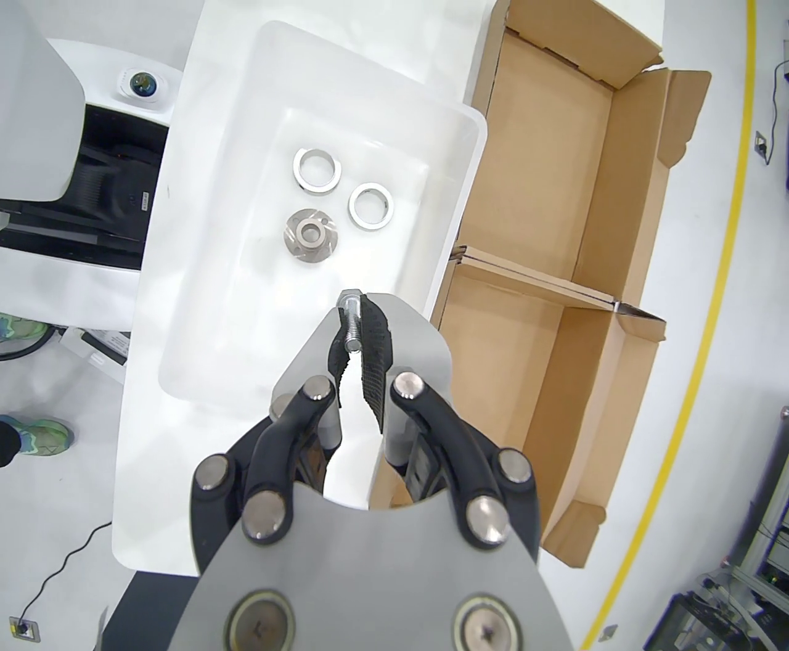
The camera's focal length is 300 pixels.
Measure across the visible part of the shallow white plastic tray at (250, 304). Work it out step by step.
Real span ≈ 19.5 cm
Edge pixels: (207, 203), (442, 275)
Apparent span = sqrt((442 - 207)^2 + (275 - 203)^2) = 246 px
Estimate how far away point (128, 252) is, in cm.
60.7
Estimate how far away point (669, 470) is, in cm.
145.2
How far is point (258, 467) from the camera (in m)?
0.07
